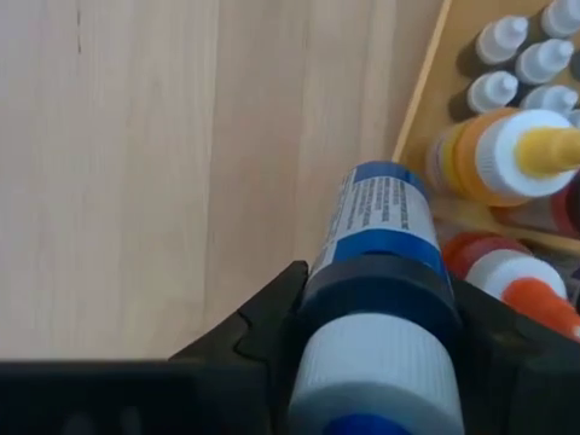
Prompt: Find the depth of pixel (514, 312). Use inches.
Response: 2.8 inches

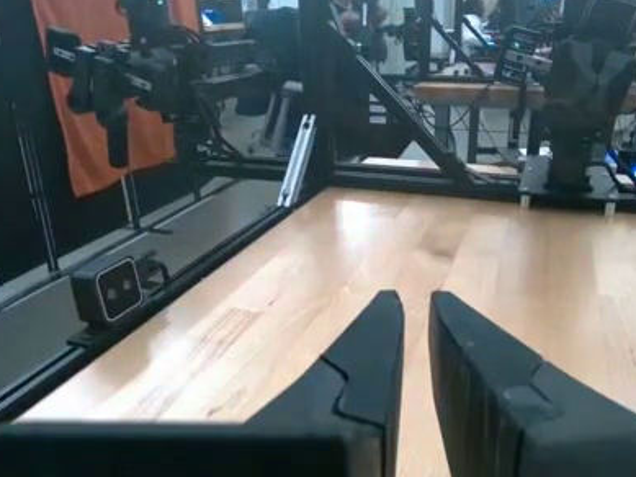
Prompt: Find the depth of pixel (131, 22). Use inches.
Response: 29.1 inches

